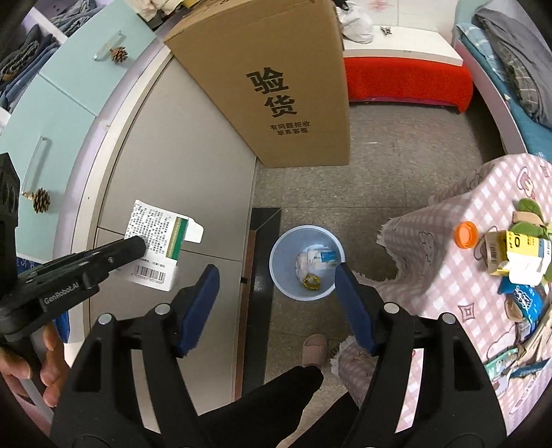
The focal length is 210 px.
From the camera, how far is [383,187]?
2.902 feet

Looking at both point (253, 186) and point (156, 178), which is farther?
point (253, 186)

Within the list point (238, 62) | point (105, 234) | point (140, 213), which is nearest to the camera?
point (140, 213)

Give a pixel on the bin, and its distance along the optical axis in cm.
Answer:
(307, 264), 83.4 cm

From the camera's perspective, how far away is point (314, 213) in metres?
0.96

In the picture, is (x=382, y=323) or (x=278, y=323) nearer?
(x=382, y=323)

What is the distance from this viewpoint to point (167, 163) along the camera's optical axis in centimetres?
50.5

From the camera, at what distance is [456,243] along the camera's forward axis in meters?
0.17

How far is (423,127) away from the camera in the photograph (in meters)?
0.88

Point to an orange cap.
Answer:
(466, 234)

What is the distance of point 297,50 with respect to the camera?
0.42 metres

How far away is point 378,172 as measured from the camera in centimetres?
90.9

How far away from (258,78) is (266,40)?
0.469 ft

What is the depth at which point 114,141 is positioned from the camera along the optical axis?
0.35 m

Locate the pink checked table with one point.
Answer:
[483,193]

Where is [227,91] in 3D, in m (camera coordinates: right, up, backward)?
(-0.158, 0.385, -0.589)

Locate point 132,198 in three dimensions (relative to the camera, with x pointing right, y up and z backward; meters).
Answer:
(-0.331, 0.031, -0.403)

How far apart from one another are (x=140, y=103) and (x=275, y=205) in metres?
0.76

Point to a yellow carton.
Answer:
[518, 253]

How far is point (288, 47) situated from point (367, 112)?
773 millimetres

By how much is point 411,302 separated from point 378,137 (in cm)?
97.9
